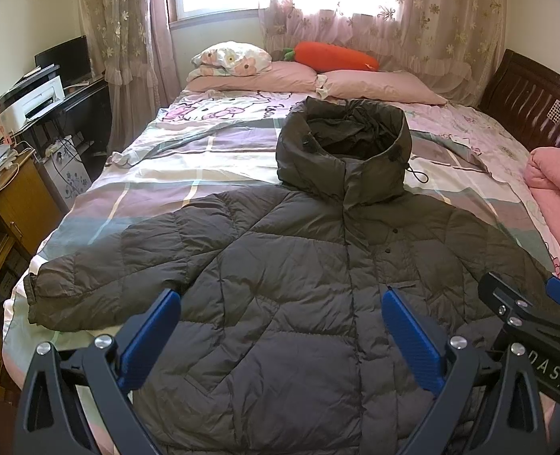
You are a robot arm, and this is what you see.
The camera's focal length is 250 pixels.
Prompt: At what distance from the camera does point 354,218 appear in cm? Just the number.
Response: 44.8

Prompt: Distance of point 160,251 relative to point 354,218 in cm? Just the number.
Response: 35.1

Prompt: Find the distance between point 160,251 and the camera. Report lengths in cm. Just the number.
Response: 37.4

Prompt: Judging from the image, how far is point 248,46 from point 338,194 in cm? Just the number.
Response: 102.8

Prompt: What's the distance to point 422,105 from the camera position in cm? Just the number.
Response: 97.1

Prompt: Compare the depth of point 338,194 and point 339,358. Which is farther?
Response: point 338,194

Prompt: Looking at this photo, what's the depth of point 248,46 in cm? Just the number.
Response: 98.4

